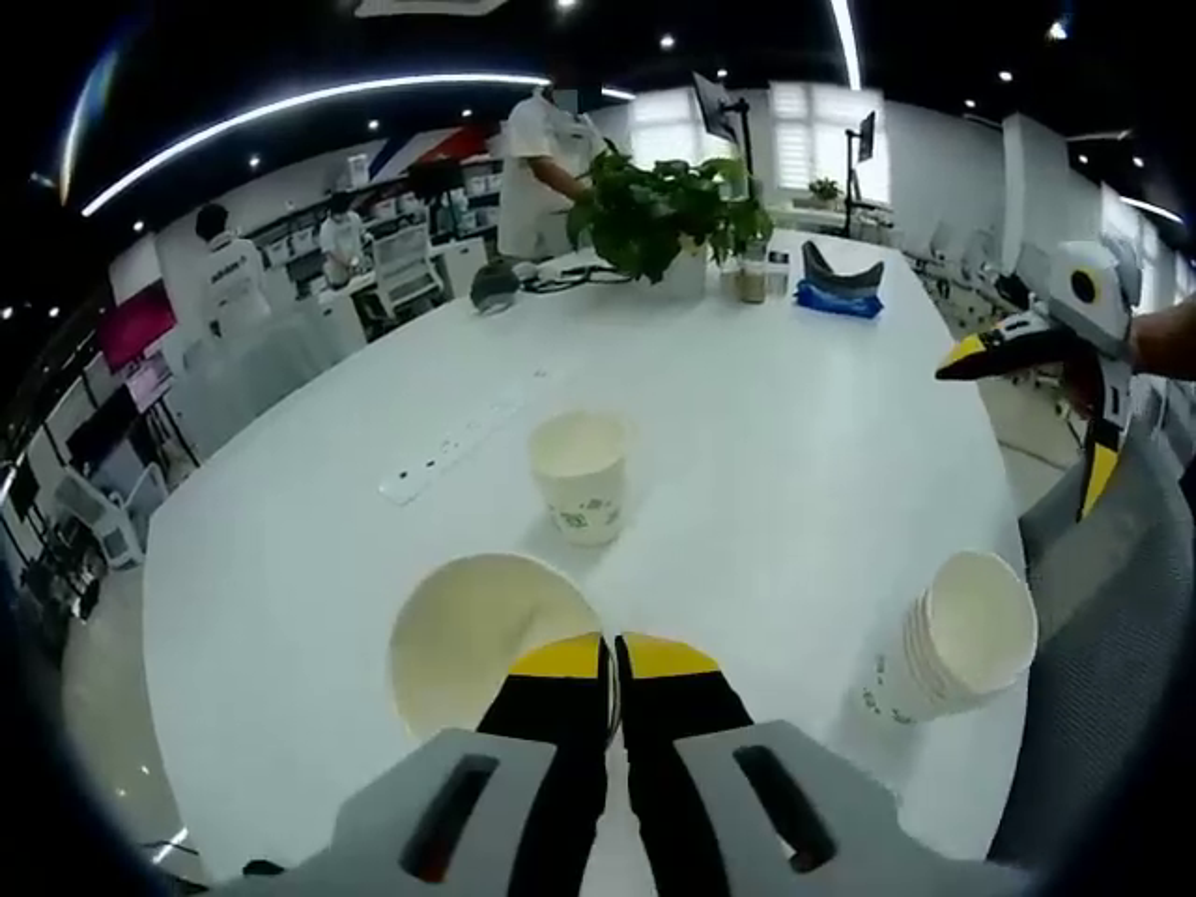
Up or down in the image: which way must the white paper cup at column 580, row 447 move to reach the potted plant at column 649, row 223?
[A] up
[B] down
A

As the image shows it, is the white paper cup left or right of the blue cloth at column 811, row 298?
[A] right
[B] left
B

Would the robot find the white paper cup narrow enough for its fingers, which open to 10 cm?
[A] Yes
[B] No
A

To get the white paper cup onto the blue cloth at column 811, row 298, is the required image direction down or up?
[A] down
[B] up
B

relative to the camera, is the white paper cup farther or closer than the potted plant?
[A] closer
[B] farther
A

